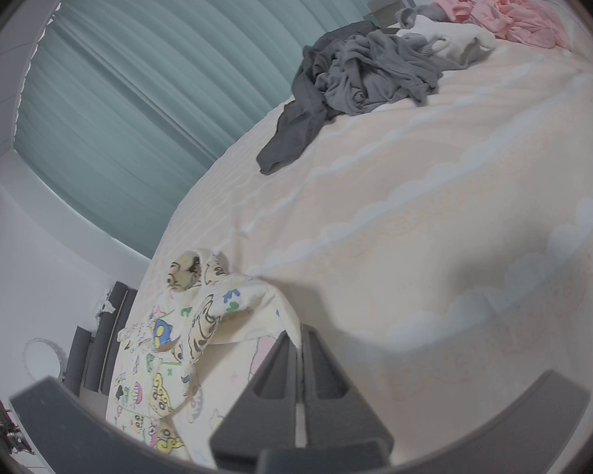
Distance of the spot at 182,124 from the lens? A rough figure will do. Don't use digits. One hundred four centimetres
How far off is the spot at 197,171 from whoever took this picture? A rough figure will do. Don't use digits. One hundred thirty-two centimetres
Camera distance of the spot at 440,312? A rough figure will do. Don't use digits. Six centimetres
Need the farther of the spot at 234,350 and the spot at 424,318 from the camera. The spot at 234,350
